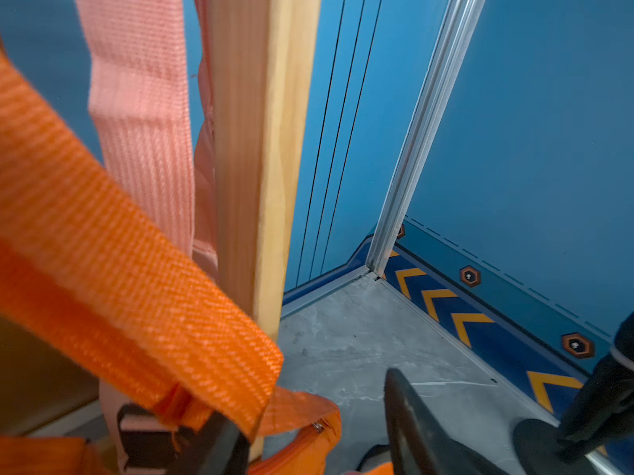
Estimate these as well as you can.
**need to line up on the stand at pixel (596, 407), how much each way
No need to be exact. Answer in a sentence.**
Shift it 339 mm to the right and 241 mm down.

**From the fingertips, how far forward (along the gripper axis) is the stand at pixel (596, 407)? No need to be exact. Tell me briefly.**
Looks like 140 mm.

